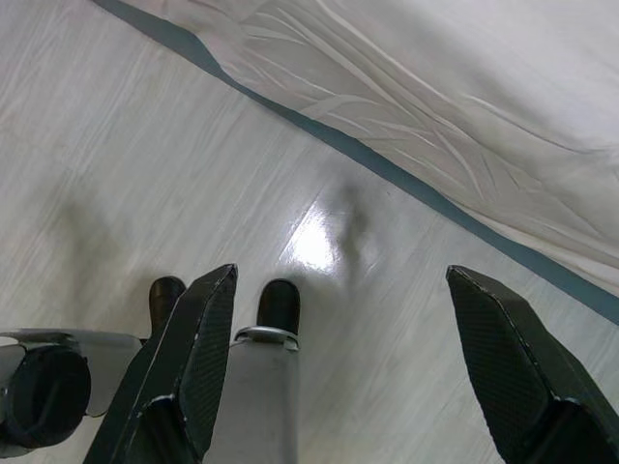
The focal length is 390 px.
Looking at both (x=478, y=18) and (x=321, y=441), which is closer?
(x=478, y=18)

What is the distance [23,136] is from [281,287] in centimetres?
52.3

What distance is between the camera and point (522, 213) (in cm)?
35.2

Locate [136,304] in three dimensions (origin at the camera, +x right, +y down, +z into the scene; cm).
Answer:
(-29.1, 13.2, 66.0)

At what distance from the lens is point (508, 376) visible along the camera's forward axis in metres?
0.08

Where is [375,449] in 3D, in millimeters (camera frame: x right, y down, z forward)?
(112, 376, 655)

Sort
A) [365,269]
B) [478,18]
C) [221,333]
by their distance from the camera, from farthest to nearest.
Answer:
[365,269], [478,18], [221,333]

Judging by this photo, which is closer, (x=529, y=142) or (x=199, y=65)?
(x=529, y=142)

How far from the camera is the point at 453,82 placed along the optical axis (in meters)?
0.27

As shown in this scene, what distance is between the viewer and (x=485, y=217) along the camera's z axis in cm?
40.8

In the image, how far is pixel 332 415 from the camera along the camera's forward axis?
0.66m

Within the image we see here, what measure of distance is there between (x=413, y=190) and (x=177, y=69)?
0.45 metres

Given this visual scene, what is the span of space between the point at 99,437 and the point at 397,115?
0.33 m

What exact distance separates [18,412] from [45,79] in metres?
0.60

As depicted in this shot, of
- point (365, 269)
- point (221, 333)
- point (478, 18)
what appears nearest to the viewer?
point (221, 333)

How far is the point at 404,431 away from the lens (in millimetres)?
654

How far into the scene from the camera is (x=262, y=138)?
652 mm

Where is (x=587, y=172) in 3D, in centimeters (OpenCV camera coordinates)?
(19.1, -3.7, 26.7)

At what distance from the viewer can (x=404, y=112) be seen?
33.3cm

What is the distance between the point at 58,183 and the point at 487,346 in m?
0.76

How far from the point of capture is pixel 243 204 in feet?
2.16

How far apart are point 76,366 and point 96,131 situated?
0.46m
